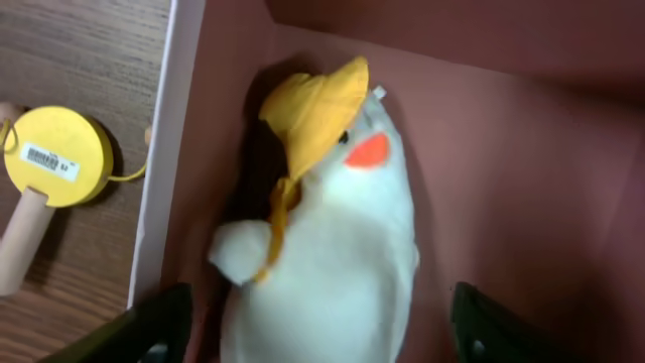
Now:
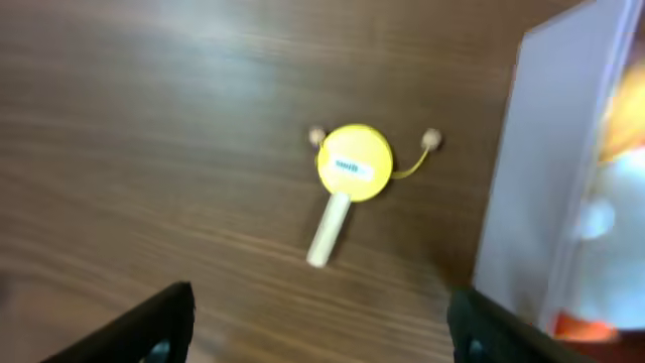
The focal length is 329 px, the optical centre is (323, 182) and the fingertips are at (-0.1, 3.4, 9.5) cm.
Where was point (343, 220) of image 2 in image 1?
[41, 231]
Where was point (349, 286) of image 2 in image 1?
[59, 322]
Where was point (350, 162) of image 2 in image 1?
[48, 154]
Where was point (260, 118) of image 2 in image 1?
out of view
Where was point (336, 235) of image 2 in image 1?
[28, 252]
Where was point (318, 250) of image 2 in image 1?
out of view
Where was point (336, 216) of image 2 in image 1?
[19, 224]
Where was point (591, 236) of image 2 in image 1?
[233, 279]
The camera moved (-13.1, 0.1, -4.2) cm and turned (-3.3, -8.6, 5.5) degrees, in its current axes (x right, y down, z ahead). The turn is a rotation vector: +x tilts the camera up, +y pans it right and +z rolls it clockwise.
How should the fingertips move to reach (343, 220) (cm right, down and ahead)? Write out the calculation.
Same point in image 1: (41, 231)
Lens distortion: small
With the camera's turn undone = (41, 231) rotated by (3.3, 8.6, -5.5) degrees = (123, 229)
Parallax in x = 123 - 343 = -220 px
Pixels from centre = 123 - 323 = -200 px
Depth = (focal length * move right - pixels from centre * move ahead) / parallax = (329 * (-13.1) - (-200) * (-4.2)) / (-220) = (-4309.9 - 840) / (-220) = -5149.9 / (-220) = 23.4 cm
Right of the camera = (x - centre x) * depth / focal length = (343 - 323) * 23.4 / 329 = 1.4 cm
Down from the camera = (y - centre y) * depth / focal length = (220 - 182) * 23.4 / 329 = 2.7 cm
From the fingertips = (right, down, depth) - fingertips = (1.4, 2.7, 23.4) - (-0.1, 3.4, 9.5) = (1.5, -0.7, 13.9) cm
Between the fingers? no
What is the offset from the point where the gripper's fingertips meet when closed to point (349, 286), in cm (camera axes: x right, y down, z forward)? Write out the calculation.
Same point in image 1: (59, 322)
Lens distortion: small
With the camera's turn undone = (59, 322) rotated by (3.3, 8.6, -5.5) degrees = (148, 308)
Parallax in x = 148 - 349 = -201 px
Pixels from centre = 148 - 323 = -175 px
Depth = (focal length * move right - pixels from centre * move ahead) / parallax = (329 * (-13.1) - (-175) * (-4.2)) / (-201) = (-4309.9 - 735) / (-201) = -5044.9 / (-201) = 25.1 cm
Right of the camera = (x - centre x) * depth / focal length = (349 - 323) * 25.1 / 329 = 2.0 cm
Down from the camera = (y - centre y) * depth / focal length = (286 - 182) * 25.1 / 329 = 7.9 cm
From the fingertips = (right, down, depth) - fingertips = (2.0, 7.9, 25.1) - (-0.1, 3.4, 9.5) = (2.1, 4.5, 15.6) cm
Between the fingers? no
